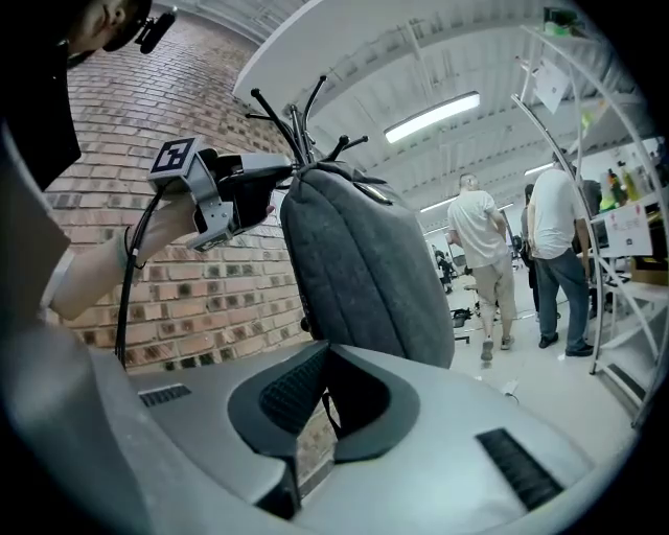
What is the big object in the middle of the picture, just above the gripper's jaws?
A grey backpack
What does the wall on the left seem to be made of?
Brick
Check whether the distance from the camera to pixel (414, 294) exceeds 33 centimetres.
Nope
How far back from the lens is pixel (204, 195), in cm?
14.2 centimetres.
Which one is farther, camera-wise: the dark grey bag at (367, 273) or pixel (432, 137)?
The farther one is pixel (432, 137).
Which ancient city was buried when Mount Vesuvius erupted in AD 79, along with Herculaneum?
Pompeii was buried by the eruption.
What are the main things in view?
Backpack, wall, people, ceiling lights, shelves, gripper
